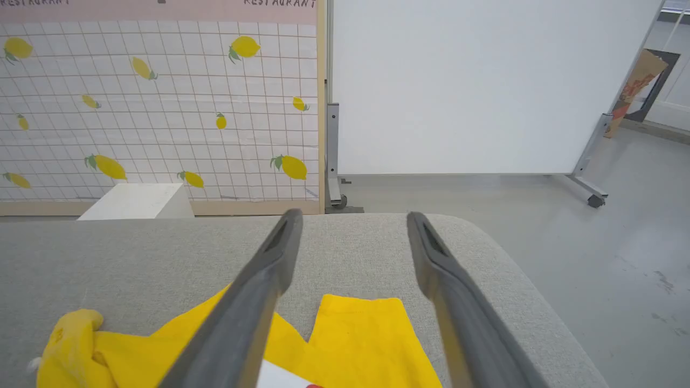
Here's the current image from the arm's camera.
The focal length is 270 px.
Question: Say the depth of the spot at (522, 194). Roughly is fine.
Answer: 116 cm.

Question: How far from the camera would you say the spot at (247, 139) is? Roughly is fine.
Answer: 81 cm.

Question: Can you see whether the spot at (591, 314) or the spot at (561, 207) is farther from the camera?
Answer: The spot at (561, 207).

